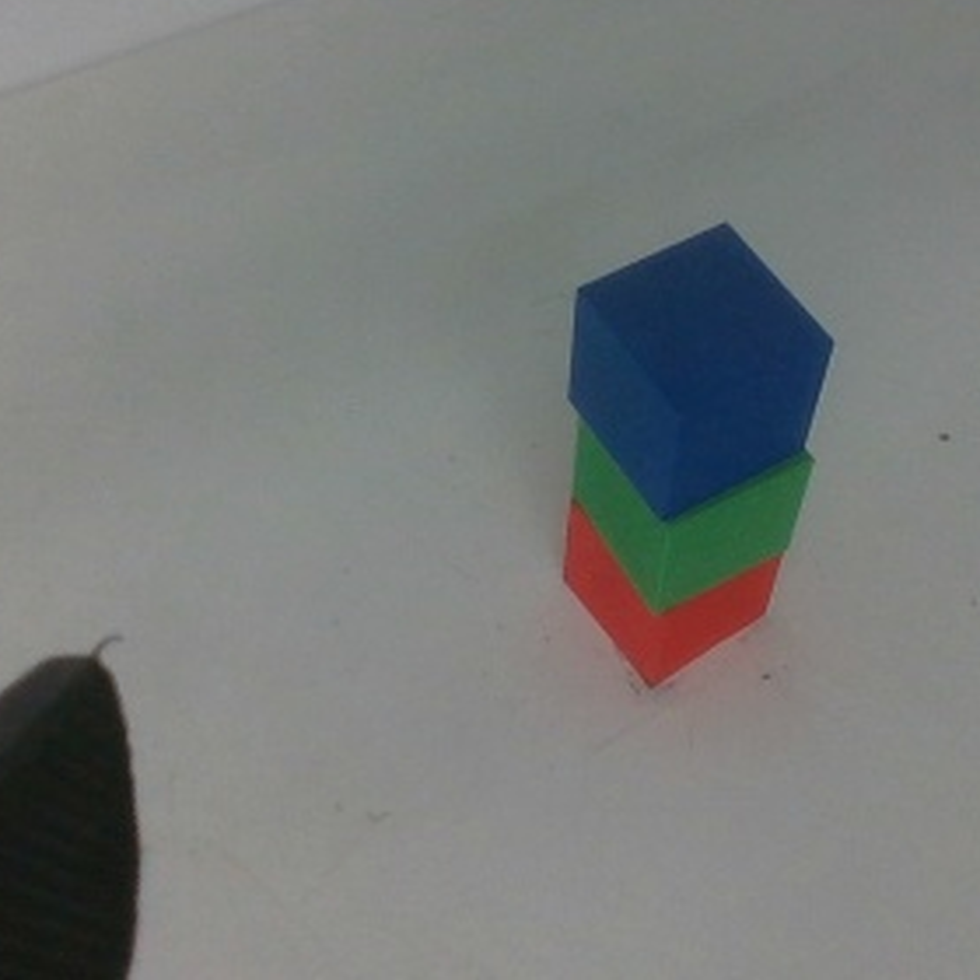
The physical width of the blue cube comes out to 70 millimetres.
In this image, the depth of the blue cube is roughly 409 millimetres.
